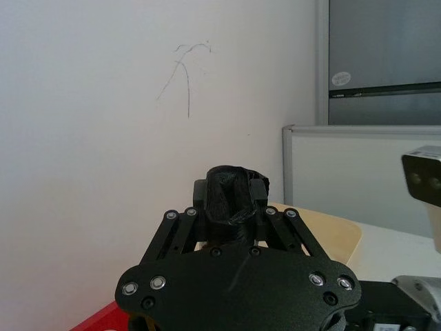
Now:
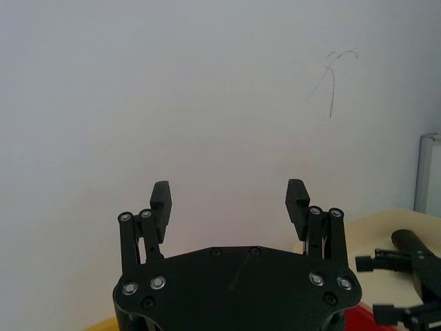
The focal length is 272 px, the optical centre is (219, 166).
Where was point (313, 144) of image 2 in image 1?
[172, 147]
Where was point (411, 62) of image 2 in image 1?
[265, 60]
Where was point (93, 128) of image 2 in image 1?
out of view
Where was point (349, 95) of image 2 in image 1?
[207, 92]
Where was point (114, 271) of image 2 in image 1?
out of view
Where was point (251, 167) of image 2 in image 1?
[91, 183]
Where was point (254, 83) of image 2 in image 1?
[79, 78]
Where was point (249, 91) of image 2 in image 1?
[73, 88]
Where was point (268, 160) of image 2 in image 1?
[115, 171]
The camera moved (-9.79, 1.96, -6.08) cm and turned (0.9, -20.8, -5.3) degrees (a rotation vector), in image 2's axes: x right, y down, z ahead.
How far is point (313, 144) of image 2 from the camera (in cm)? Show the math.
Match in image 1: (172, 147)
Lens distortion: small
With the camera's turn undone = (172, 147) rotated by (-0.9, 20.8, 5.3) degrees = (273, 152)
Disparity in x = 273 − 313 = -40 px
Pixels from centre = 273 − 219 = 54 px
Depth = (focal length × move right − pixels from centre × move ahead) ÷ disparity = (272 × (-9.79) − 54 × (-6.08)) ÷ (-40) = (-2662.88 − (-328.32)) ÷ (-40) = -2334.56 ÷ (-40) = 58.4 cm
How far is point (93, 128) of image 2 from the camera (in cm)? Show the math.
Match in image 1: out of view, so can't triangulate
Depth ≈ 36.4 cm
